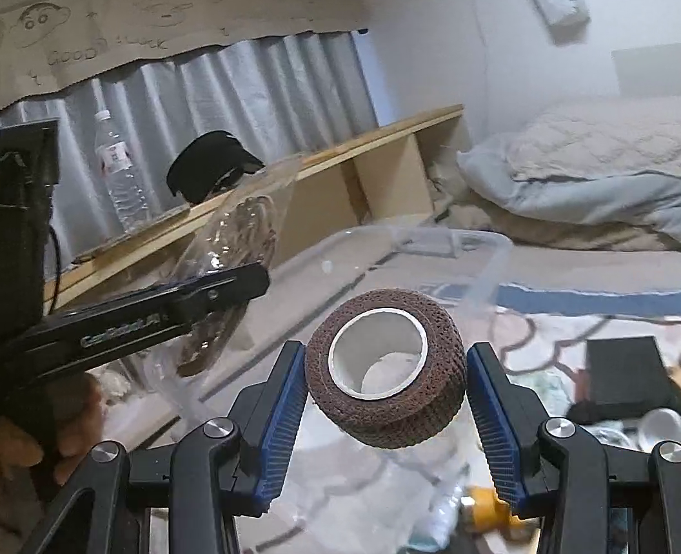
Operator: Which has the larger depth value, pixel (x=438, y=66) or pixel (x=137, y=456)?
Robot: Pixel (x=438, y=66)
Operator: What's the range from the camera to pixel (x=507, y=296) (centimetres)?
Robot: About 65.8 centimetres
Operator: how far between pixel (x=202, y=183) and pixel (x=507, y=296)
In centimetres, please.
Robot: About 58.8 centimetres
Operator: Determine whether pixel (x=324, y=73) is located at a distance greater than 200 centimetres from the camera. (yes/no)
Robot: No
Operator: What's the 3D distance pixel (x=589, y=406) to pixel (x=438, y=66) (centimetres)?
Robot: About 126.0 centimetres
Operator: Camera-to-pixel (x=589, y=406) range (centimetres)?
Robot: About 33.6 centimetres
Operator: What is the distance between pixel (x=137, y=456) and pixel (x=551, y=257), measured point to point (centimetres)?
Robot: About 84.6 centimetres
